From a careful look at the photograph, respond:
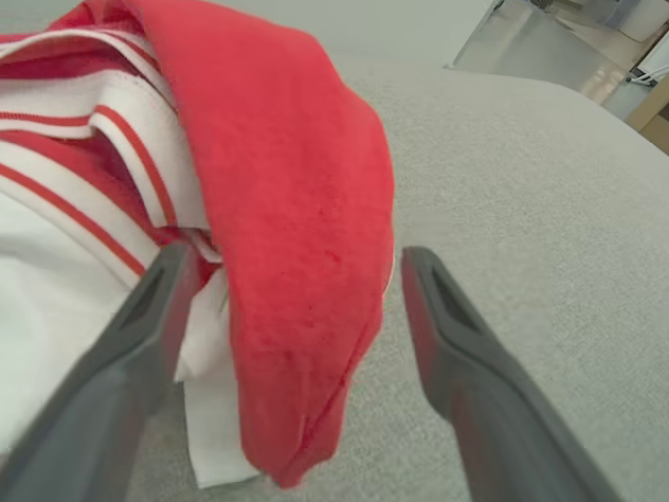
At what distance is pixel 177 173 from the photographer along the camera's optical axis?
0.16 meters

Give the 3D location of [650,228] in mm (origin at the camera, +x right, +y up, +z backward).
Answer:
(325, 24, -569)

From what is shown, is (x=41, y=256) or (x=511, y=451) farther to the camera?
(x=41, y=256)

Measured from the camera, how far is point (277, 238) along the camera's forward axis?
5.39 inches

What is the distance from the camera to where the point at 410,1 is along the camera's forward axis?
92.5cm

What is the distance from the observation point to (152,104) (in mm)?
157

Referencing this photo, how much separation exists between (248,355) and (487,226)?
1.039 ft

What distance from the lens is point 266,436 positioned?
13.5 centimetres

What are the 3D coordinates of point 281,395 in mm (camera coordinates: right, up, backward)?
(-14, -36, -132)

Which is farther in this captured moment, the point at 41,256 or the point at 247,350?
the point at 41,256

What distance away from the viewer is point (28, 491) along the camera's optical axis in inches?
2.33

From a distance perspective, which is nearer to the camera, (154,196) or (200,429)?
(154,196)

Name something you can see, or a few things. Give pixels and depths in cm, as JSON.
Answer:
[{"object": "seat", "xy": [554, 209], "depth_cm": 49.0}]

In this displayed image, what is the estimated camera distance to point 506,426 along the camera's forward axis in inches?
2.92

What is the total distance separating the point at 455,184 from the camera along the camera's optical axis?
440 mm

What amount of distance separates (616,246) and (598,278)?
7.9cm

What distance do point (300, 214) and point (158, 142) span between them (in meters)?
0.05

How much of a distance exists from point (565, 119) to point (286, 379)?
2.316 feet
